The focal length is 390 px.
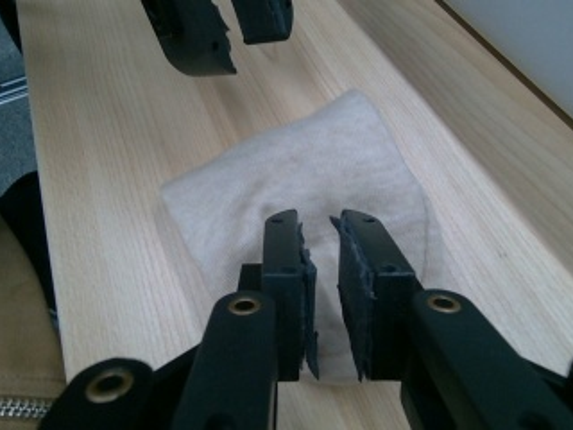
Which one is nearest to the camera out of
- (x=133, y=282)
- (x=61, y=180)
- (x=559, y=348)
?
(x=559, y=348)

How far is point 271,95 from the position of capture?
0.188 metres

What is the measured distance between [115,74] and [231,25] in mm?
68

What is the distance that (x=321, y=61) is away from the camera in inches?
7.73

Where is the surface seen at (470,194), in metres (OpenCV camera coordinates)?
(0.073, -0.008, 0.154)

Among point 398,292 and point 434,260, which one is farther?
point 434,260

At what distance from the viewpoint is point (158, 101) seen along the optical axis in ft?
0.634

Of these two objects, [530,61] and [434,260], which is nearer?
[434,260]

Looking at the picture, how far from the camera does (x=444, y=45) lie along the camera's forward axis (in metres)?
0.194

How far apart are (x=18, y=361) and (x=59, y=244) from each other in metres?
0.051

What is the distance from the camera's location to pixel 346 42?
201mm

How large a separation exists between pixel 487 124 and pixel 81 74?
0.674 ft

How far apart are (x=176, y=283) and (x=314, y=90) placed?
11.0 centimetres

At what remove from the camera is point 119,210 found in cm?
16.5

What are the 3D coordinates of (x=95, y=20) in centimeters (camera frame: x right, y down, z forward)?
(-11.3, -11.5, 22.9)

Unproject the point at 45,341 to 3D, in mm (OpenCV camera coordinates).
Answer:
(-104, 55, 166)

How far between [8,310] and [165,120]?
0.113 meters

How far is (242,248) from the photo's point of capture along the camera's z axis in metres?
0.119

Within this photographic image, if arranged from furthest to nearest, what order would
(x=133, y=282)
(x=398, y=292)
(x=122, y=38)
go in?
(x=122, y=38), (x=133, y=282), (x=398, y=292)

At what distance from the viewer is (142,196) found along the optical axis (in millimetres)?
167

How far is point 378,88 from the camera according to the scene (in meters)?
0.184

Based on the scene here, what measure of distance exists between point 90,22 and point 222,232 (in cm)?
18.7
